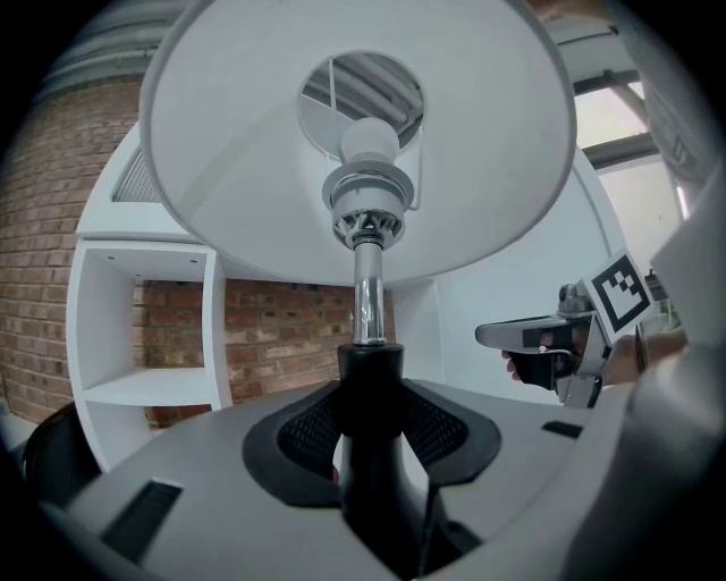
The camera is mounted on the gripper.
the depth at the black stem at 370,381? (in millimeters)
82 millimeters
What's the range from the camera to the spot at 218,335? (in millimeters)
271 millimeters
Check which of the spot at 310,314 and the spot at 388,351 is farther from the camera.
The spot at 310,314
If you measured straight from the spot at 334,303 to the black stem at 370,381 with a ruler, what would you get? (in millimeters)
629 millimeters
